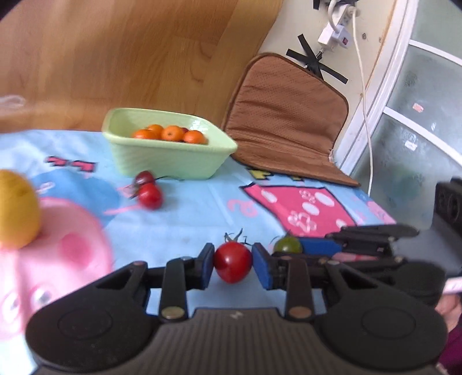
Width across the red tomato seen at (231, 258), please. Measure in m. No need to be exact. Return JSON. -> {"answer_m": 0.03}
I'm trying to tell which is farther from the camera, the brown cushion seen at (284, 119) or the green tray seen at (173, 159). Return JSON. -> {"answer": "brown cushion"}
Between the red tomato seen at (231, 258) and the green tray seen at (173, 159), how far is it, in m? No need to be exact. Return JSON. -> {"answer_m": 0.14}
